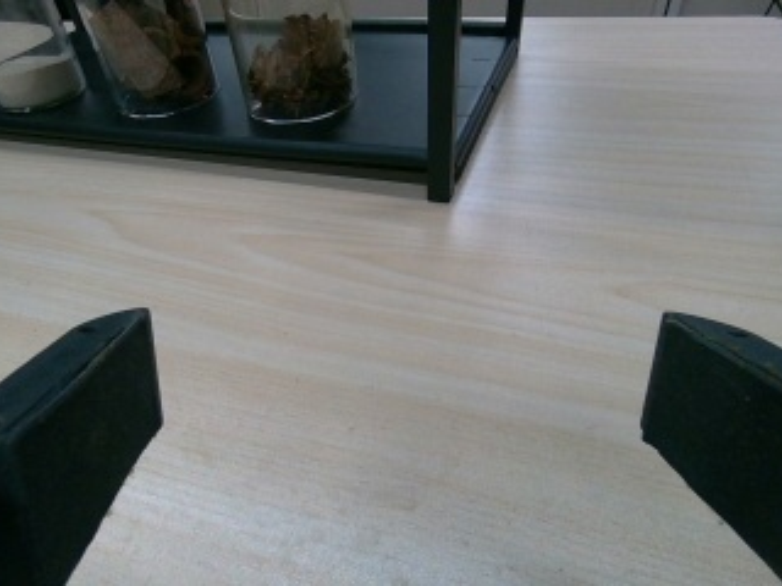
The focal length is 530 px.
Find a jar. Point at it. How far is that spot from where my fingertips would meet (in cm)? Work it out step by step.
Where the fingertips would meet: at (390, 324), depth ≈ 11.2 cm
Jar: at (289, 32), depth ≈ 25.8 cm
Forward = object depth − fingertip depth = 25.8 − 11.2 = 14.6 cm
Right of the fingertips ≈ -3.8 cm
Down from the fingertips ≈ -13.3 cm
Total distance = √(forward² + right² + down²) = √(14.6² + (-3.8)² + (-13.3)²) = 20.1 cm
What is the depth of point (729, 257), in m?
0.19
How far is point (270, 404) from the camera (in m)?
0.16
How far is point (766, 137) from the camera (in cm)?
25.3
